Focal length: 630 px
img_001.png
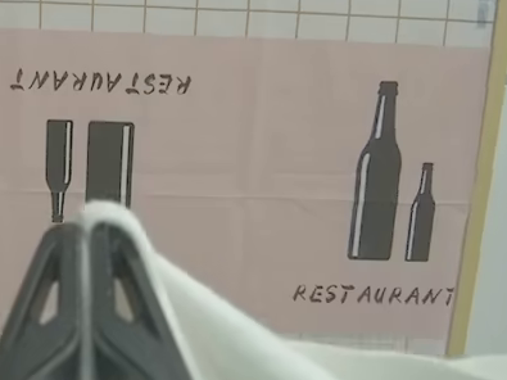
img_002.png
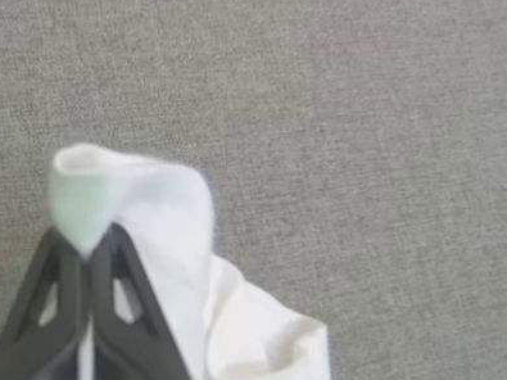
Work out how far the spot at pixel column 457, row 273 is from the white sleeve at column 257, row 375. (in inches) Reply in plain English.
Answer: Best guess: 3.0 inches.
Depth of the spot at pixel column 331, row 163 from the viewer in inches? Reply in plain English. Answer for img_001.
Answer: 27.4 inches.
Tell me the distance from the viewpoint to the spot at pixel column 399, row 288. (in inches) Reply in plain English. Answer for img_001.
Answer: Somewhere near 29.4 inches.
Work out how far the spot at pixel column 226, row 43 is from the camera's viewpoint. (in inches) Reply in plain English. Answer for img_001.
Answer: Maybe 25.1 inches.
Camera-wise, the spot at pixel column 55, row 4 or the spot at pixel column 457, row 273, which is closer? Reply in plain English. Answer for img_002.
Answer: Closer: the spot at pixel column 55, row 4
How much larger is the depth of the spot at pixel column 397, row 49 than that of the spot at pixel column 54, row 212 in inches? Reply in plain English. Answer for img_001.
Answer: Around 3.7 inches deeper.
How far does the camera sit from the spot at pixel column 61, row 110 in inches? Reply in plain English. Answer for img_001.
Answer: Roughly 23.3 inches.
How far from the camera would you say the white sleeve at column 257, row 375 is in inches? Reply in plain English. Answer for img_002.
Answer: Approximately 6.3 inches.
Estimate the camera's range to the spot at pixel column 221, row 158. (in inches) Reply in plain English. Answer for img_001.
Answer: The spot at pixel column 221, row 158 sits about 25.8 inches away.
